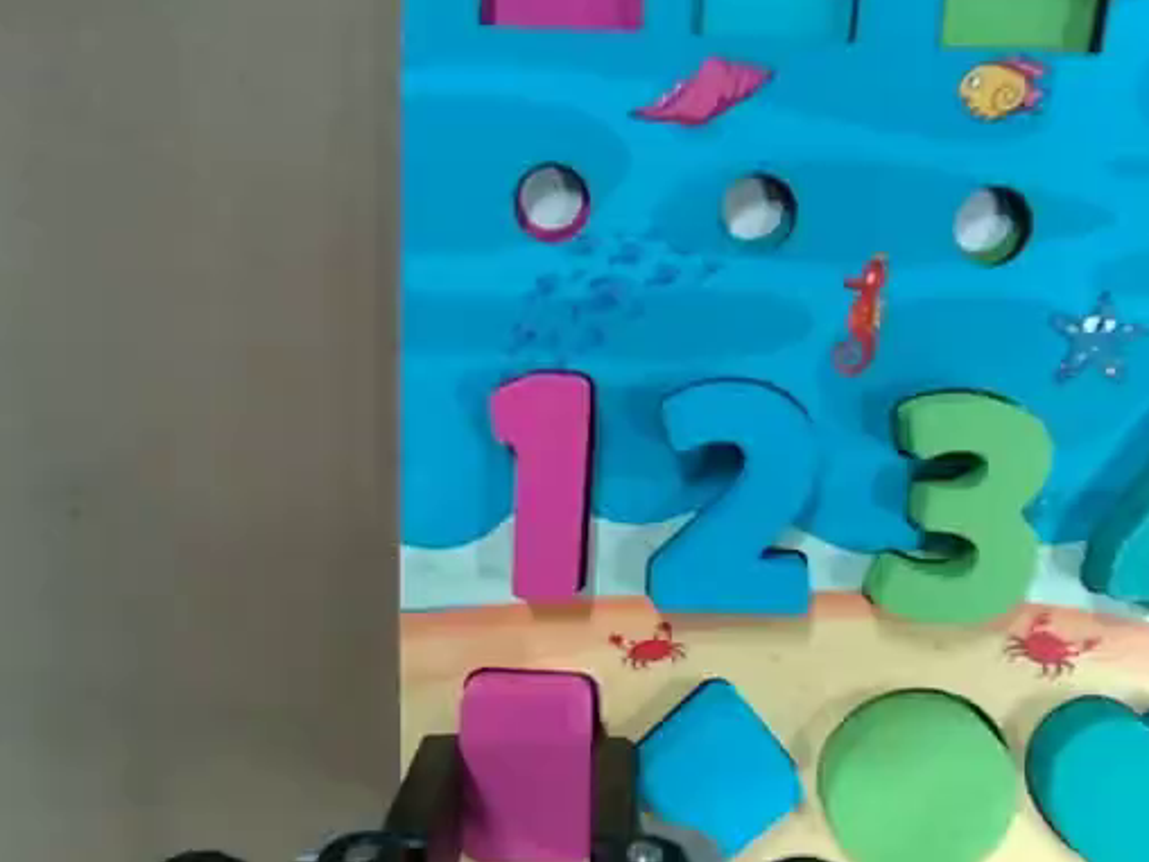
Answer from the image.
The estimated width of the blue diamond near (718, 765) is 2.5 cm.
